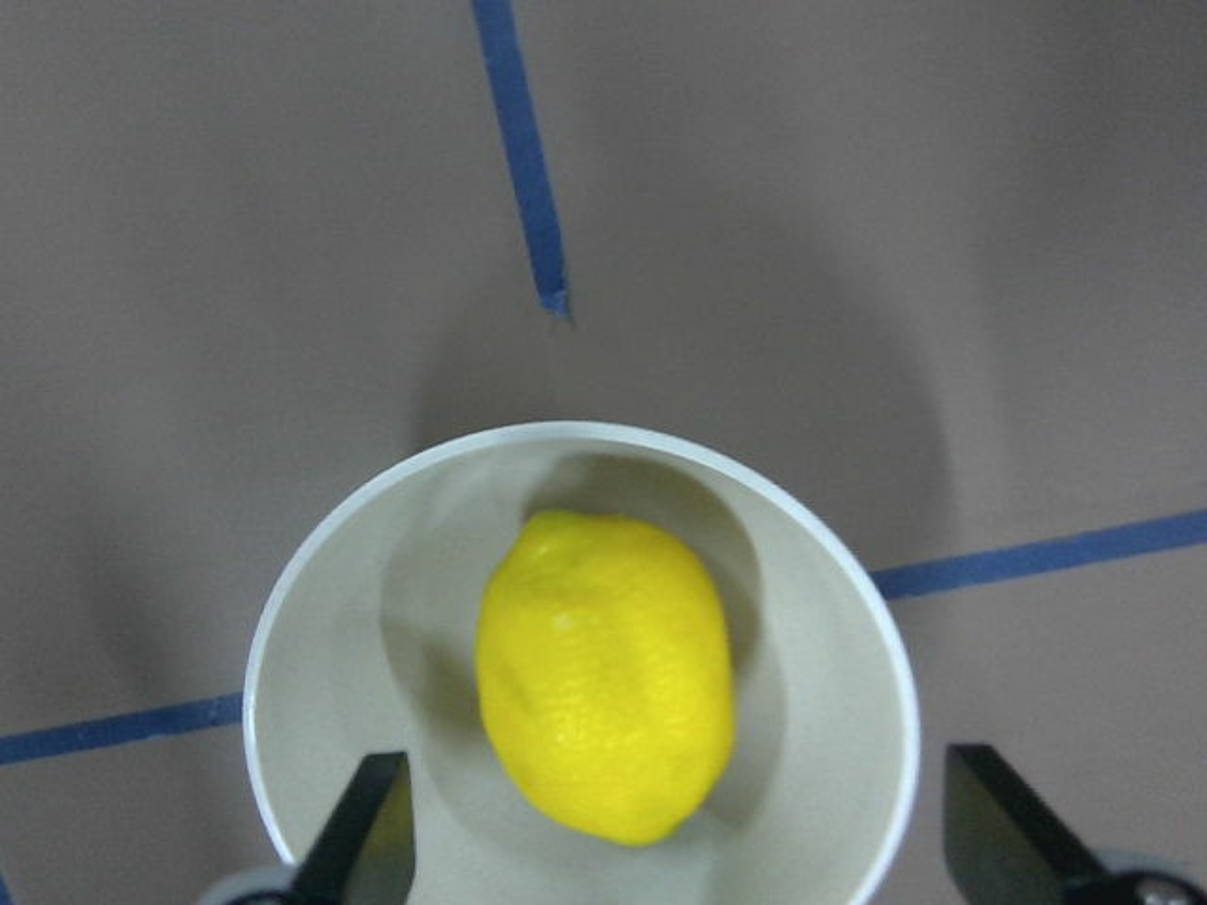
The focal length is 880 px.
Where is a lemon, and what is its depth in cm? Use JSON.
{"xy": [606, 679], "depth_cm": 19.9}
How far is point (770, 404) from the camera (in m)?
0.24
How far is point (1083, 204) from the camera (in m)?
0.23
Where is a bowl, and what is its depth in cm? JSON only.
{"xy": [363, 649], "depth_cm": 23.2}
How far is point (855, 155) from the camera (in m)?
0.23
